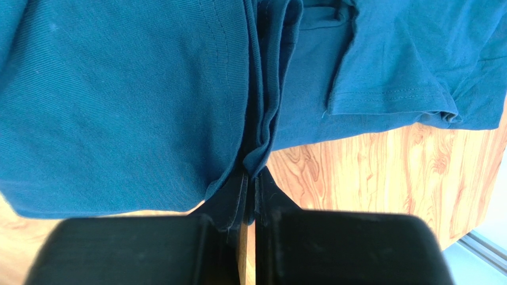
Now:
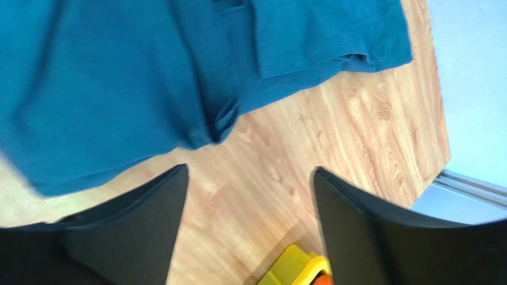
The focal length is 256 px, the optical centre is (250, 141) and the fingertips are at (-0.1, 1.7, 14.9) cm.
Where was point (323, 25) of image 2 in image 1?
[419, 67]
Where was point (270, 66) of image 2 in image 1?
[343, 101]
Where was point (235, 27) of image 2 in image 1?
[320, 46]
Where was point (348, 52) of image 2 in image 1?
[439, 108]
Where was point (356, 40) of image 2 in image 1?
[446, 92]
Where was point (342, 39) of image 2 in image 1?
[436, 90]
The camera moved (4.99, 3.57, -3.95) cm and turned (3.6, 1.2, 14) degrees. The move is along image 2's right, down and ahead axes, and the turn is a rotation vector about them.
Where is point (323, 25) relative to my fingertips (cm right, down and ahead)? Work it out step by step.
Same point in image 1: (419, 67)
Lens distortion: small
Corrected for the turn = (419, 67) rotated by (-3.6, -1.2, -14) degrees = (388, 48)
Parallax in x = 388 - 323 = 65 px
Pixels from centre = 388 - 250 = 138 px
Depth = (focal length * move right - pixels from centre * move ahead) / parallax = (256 * 4.99 - 138 * (-3.95)) / 65 = (1277.44 - (-545.1)) / 65 = 1822.54 / 65 = 28.0 cm
Right of the camera ~ 8.1 cm
Down from the camera ~ -12.8 cm
From the fingertips = (right, down, depth) - fingertips = (8.1, -12.8, 28.0) - (-0.1, 1.7, 14.9) = (8.2, -14.5, 13.1) cm
Would the fingertips close on that exact spot? no
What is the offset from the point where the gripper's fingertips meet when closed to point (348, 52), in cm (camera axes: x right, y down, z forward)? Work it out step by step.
Same point in image 1: (439, 108)
Lens distortion: small
Corrected for the turn = (439, 108) rotated by (-3.6, -1.2, -14) degrees = (418, 82)
Parallax in x = 418 - 348 = 70 px
Pixels from centre = 418 - 250 = 168 px
Depth = (focal length * move right - pixels from centre * move ahead) / parallax = (256 * 4.99 - 168 * (-3.95)) / 70 = (1277.44 - (-663.6)) / 70 = 1941.04 / 70 = 27.7 cm
Right of the camera ~ 10.7 cm
Down from the camera ~ -9.8 cm
From the fingertips = (right, down, depth) - fingertips = (10.7, -9.8, 27.7) - (-0.1, 1.7, 14.9) = (10.8, -11.5, 12.8) cm
Would the fingertips close on that exact spot? no
